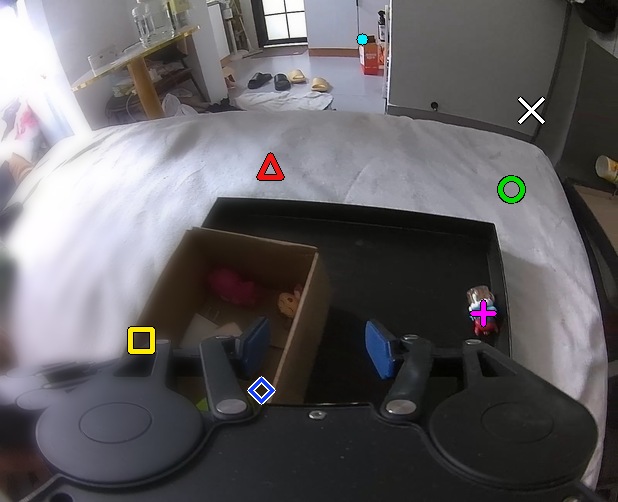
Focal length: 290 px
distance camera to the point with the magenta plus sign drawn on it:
29.8cm
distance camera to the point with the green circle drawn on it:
44.6cm
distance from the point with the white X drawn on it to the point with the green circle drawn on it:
132.5cm
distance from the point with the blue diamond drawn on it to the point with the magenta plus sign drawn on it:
26.9cm
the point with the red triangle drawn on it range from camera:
53.4cm
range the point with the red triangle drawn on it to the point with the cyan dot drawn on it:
194.6cm
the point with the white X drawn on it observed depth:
115.5cm
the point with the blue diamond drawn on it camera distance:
28.0cm
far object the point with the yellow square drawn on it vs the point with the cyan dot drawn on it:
the point with the cyan dot drawn on it
